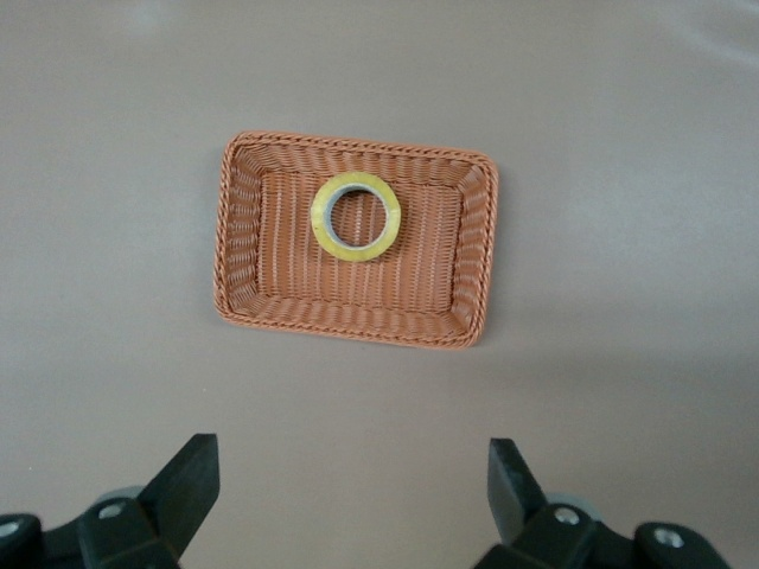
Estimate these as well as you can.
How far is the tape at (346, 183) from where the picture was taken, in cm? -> 57.7 cm
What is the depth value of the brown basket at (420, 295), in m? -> 0.631 m
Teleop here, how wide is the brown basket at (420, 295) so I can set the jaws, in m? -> 0.245 m
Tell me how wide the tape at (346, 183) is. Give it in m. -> 0.112 m
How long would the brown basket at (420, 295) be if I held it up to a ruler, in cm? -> 34.5 cm
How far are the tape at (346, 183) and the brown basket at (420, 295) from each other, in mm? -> 180 mm
